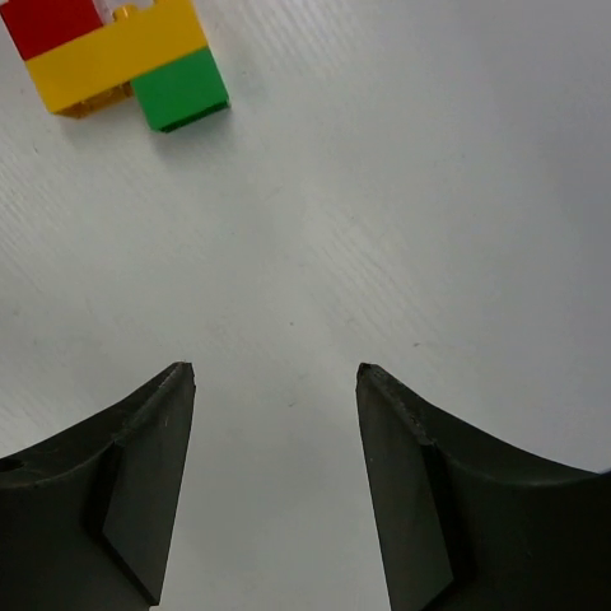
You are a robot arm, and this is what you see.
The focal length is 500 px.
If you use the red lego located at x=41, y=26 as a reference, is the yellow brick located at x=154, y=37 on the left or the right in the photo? Right
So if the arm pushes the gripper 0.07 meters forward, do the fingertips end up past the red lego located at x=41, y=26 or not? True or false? False
